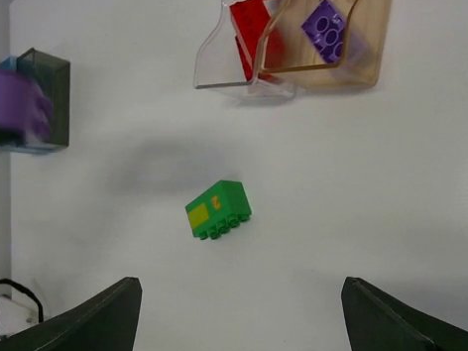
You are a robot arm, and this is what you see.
- Any idea how wide the green lego located at (221,208) is?
A. 95mm B. 22mm C. 46mm D. 197mm
- C. 46mm
- real length of the green lego located at (221,208)?
A. 44mm B. 109mm C. 69mm
- C. 69mm
- Camera-to-green lego located at (221,208) range?
A. 736mm B. 400mm C. 1352mm
- B. 400mm
